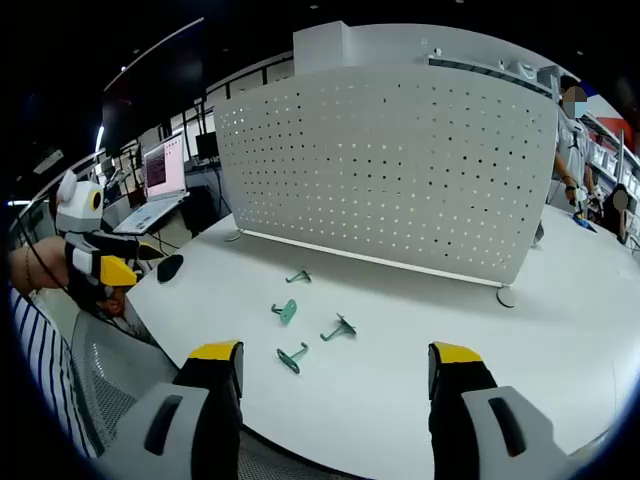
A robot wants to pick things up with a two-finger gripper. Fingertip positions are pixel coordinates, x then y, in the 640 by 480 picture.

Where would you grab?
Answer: [[282, 370], [297, 356]]

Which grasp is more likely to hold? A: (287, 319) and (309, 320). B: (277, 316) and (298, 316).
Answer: B

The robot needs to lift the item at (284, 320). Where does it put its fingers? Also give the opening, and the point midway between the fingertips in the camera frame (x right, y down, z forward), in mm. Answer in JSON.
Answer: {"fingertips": [[276, 309], [304, 315]], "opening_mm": 50, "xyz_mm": [-69, 110, 326]}

